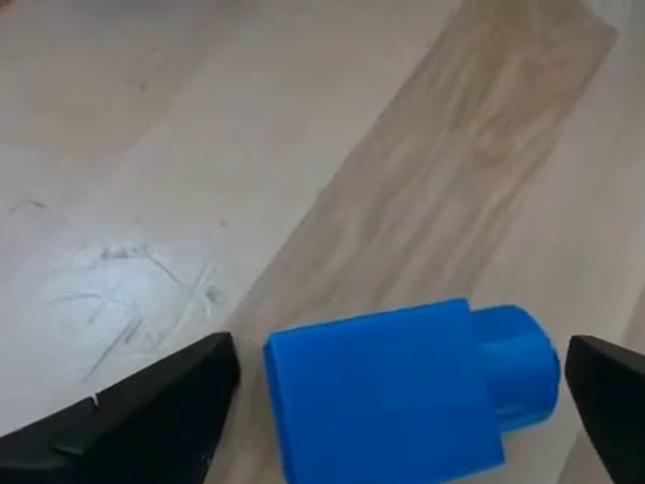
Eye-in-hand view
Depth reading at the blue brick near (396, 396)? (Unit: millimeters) 90 mm
